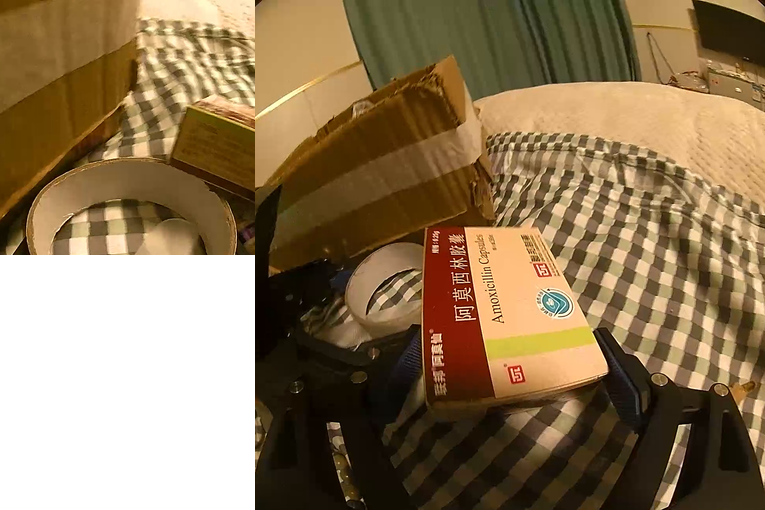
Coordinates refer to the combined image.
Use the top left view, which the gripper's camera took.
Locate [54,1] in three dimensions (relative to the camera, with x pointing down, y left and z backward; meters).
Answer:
(-0.041, 0.023, -0.070)

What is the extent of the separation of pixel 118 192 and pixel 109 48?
74 millimetres

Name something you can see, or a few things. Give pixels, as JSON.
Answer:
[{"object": "cardboard tape ring", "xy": [221, 213]}]

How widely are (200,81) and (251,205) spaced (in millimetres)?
121

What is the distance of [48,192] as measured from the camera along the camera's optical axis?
0.106 meters

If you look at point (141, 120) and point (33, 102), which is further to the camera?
point (141, 120)

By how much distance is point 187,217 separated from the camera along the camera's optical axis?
121 millimetres

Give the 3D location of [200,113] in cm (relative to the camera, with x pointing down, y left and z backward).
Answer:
(-0.6, -3.0, -10.0)

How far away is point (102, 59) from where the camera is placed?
10.9cm

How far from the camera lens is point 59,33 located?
7.9cm

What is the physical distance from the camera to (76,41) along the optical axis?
89 mm

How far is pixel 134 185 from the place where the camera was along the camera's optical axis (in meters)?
0.128

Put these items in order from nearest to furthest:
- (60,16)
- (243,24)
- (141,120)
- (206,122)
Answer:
(60,16), (206,122), (141,120), (243,24)

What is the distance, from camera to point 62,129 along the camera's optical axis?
107 millimetres

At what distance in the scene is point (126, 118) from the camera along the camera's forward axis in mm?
185

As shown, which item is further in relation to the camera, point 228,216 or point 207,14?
point 207,14

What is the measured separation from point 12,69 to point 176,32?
0.715 ft

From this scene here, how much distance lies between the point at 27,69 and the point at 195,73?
164mm
